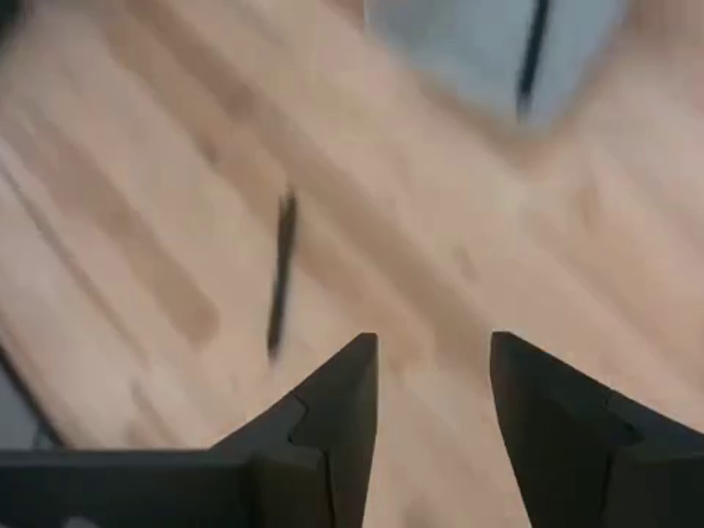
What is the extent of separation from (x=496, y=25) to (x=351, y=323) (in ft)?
0.831

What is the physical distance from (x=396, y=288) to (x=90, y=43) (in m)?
0.398

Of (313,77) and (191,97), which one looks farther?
(191,97)

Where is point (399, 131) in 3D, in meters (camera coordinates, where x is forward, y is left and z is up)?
(0.375, -0.038, 0.105)

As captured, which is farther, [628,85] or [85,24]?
[85,24]

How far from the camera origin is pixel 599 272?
321 millimetres

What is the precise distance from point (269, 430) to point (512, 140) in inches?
12.85

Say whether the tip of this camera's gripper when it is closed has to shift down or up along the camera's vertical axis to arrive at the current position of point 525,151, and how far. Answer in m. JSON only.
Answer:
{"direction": "up", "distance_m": 0.101}

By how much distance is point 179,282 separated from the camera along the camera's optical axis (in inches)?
17.94

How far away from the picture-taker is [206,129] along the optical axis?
0.443 metres

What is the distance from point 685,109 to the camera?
300 mm

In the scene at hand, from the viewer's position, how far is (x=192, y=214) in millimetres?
449

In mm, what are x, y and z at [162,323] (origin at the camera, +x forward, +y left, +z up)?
(464, 178, -56)

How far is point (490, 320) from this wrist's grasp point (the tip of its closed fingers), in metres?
0.256

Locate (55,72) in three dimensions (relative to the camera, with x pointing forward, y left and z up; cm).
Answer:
(51.2, 30.4, 19.7)

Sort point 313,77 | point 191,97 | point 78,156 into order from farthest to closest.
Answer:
point 78,156 → point 191,97 → point 313,77

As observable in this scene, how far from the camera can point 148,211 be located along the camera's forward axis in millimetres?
468

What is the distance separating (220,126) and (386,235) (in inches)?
7.29

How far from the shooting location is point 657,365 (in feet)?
1.007

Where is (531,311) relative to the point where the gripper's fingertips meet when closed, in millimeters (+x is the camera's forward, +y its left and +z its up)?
(230, -112, -15)

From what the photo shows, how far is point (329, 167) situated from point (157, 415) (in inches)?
11.30

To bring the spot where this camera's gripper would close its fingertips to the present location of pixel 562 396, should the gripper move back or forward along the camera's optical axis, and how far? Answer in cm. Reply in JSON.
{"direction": "back", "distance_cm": 3.7}

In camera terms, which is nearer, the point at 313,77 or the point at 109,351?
the point at 313,77

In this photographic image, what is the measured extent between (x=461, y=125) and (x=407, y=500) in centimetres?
29.6

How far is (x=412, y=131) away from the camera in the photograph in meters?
0.371

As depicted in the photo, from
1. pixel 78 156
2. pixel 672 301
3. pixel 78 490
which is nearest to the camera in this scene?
pixel 78 490

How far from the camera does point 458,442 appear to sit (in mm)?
359
